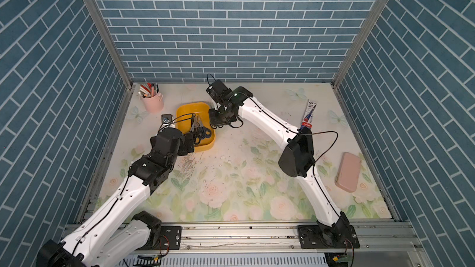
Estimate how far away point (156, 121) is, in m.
1.071
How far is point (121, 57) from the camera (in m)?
1.126
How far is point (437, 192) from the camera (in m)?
0.680
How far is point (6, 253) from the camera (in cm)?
55.7
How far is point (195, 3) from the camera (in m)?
0.917
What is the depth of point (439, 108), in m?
0.672
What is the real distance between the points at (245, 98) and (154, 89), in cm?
55.9
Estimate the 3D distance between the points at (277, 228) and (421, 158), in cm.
54.5
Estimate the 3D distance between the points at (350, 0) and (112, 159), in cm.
122.2
